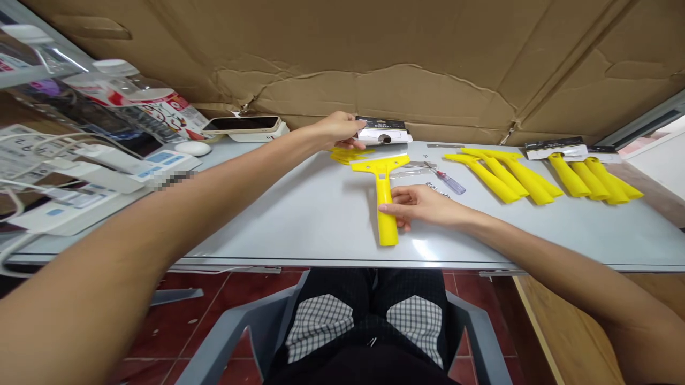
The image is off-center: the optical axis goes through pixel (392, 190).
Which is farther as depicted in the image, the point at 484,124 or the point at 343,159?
the point at 484,124

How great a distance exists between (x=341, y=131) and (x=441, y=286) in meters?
0.569

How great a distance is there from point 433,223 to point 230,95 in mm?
557

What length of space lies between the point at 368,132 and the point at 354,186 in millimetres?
151

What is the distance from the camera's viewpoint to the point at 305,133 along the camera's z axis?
0.249 m

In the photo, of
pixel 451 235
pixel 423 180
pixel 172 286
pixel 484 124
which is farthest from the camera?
pixel 172 286

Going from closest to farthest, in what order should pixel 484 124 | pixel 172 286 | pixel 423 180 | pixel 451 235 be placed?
1. pixel 451 235
2. pixel 423 180
3. pixel 484 124
4. pixel 172 286

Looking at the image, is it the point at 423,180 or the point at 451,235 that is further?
the point at 423,180

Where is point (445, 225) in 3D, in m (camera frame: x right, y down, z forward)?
(0.070, 0.061, 0.226)

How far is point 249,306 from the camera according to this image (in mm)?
395

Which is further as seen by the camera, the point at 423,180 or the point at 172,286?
the point at 172,286

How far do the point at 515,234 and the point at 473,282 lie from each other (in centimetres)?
101.5

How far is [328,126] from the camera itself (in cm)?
26.9

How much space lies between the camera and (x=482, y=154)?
0.404 metres

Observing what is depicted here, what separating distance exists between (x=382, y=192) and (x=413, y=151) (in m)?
0.211

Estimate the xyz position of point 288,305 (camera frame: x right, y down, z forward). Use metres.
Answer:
(-0.303, 0.447, 0.503)

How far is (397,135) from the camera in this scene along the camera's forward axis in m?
0.376

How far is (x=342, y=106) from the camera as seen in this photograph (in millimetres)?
403

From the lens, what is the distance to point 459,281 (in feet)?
3.154

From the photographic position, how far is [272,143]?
227mm

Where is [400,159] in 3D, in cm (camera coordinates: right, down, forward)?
(1.4, -6.9, 28.9)

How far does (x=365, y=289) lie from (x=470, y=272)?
76.5 centimetres

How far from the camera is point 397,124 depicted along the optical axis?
384 mm
